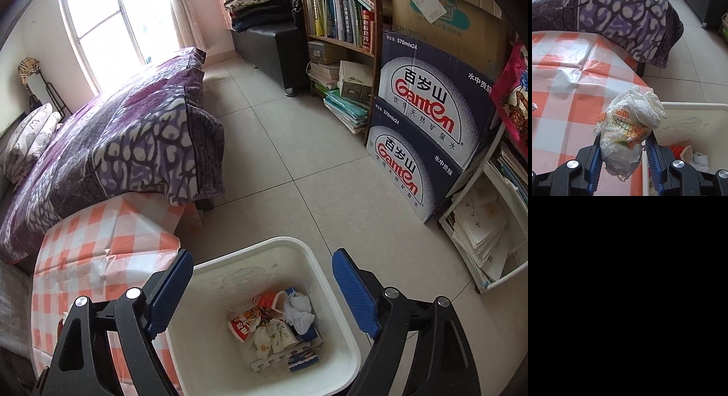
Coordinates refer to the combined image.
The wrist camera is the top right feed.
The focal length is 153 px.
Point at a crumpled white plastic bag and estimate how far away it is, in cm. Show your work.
Position in the image: (627, 129)
Endpoints: (599, 115), (643, 140)
Size in pixels = sqrt((643 - 599)**2 + (140 - 115)**2) = 51 px
Actual size ~ 3.9 cm
Depth = focal length * actual size / size in pixels = 153 * 3.9 / 51 = 11.7 cm
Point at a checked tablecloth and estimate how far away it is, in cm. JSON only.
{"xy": [533, 82], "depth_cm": 28.7}
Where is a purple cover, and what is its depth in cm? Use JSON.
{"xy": [578, 0], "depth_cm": 39.3}
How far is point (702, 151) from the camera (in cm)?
39.0
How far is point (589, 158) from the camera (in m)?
0.09
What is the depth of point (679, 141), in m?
0.42
